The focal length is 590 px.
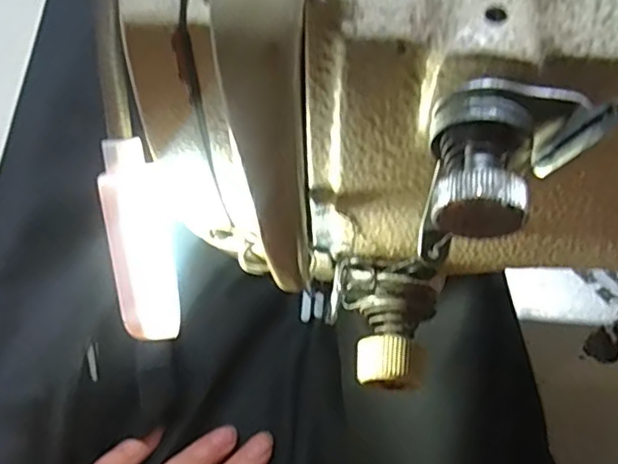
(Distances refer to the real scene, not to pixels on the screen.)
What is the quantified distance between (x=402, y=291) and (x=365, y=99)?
0.255 ft

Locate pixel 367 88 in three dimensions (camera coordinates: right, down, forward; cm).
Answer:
(1.1, -2.6, 10.6)

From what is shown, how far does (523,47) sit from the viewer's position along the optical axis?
0.09 meters

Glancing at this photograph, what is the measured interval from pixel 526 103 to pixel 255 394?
23.6 centimetres

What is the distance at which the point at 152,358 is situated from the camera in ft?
0.91

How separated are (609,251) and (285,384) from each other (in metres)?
0.20

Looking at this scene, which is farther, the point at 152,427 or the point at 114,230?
the point at 152,427

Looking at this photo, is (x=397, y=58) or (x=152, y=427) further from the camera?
(x=152, y=427)

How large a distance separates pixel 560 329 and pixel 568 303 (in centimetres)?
1.5

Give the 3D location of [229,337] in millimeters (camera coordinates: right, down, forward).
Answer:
(-40, 53, 300)

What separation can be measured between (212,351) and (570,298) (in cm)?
19.0

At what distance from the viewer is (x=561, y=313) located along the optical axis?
0.31 m

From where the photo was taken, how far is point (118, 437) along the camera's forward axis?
0.27m

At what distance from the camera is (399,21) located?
0.10m

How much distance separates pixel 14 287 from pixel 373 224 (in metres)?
0.20

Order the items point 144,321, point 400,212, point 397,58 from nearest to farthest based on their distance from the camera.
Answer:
point 397,58 < point 400,212 < point 144,321

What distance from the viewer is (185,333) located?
0.940ft

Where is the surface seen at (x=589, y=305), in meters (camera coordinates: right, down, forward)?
(0.149, 0.039, 0.315)

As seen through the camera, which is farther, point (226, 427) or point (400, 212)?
point (226, 427)

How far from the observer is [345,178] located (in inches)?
4.93

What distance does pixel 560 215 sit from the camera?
125 mm

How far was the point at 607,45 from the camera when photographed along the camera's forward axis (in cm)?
9.5

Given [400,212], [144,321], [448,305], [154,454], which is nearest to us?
[400,212]
